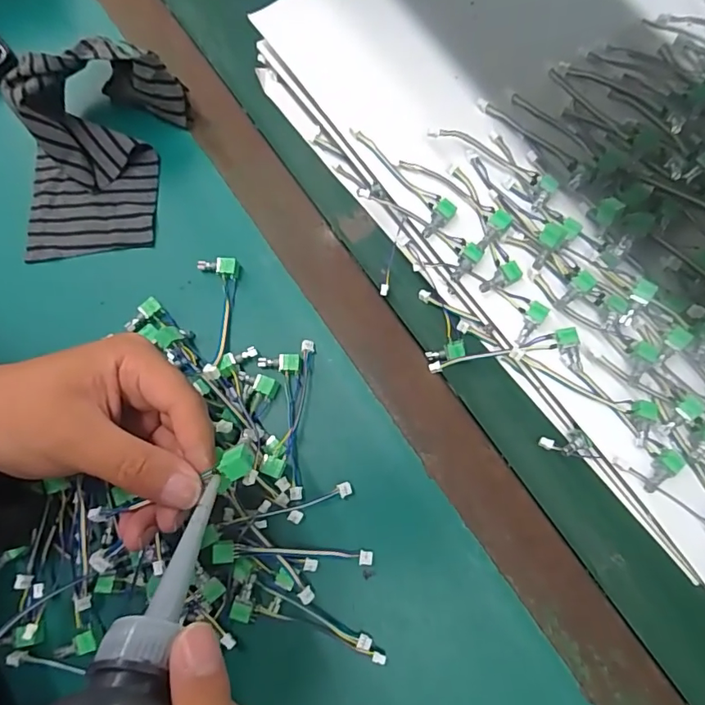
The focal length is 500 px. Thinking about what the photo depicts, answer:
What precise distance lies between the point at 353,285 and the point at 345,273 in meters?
0.011

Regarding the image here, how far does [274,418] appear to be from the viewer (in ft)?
1.106

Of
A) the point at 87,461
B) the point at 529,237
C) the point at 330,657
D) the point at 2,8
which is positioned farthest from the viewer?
the point at 2,8

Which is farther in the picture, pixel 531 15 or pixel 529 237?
pixel 531 15

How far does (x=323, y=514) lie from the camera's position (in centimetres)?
31.2

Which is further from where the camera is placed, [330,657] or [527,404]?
[527,404]

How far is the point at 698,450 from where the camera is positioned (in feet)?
0.930

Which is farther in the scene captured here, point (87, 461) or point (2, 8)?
point (2, 8)

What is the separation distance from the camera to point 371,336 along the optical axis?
0.349 m

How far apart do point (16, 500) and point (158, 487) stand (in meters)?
0.119

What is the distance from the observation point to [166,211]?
0.388 m

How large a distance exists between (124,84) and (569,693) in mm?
509

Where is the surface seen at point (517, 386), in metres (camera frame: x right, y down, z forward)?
(0.117, 0.025, 0.344)

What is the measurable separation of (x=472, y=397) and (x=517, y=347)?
0.172ft

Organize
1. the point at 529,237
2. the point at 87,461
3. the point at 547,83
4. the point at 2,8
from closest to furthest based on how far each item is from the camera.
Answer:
the point at 87,461, the point at 529,237, the point at 547,83, the point at 2,8

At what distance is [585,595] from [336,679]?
158 mm

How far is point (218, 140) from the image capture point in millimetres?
408

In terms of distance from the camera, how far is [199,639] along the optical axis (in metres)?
0.154

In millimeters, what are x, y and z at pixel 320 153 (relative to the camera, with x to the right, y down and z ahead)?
(-25, -159, 411)

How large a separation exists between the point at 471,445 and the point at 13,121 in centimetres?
45.4

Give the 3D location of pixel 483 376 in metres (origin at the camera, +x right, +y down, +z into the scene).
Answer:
(0.094, 0.017, 0.347)

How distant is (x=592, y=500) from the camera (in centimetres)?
32.1

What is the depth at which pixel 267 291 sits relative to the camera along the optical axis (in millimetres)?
362
